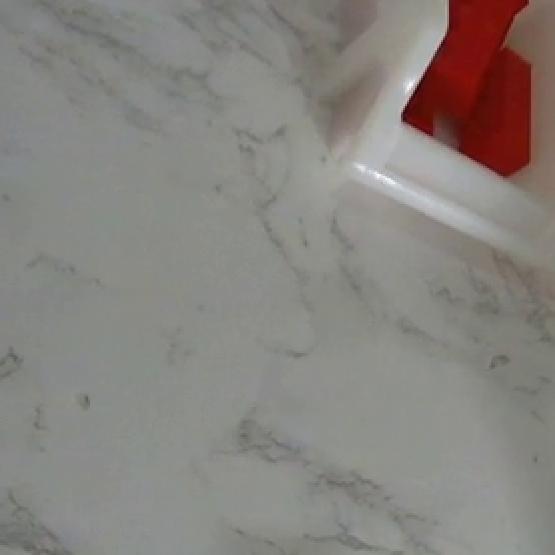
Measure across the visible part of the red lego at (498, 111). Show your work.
Physical size ≈ 3.0 cm
Opposite edges: (472, 111), (530, 111)
Size in the image = 530 − 472 = 58 px
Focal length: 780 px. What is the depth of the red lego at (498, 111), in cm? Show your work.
Depth = focal length × physical size ÷ size in the image = 780 × 3.0 ÷ 58 = 40.3 cm
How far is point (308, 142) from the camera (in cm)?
34.0
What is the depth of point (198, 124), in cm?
30.6
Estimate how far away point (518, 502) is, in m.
0.362
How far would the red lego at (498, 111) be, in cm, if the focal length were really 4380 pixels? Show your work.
Depth = focal length × physical size ÷ size in the image = 4380 × 3.0 ÷ 58 = 226.6 cm
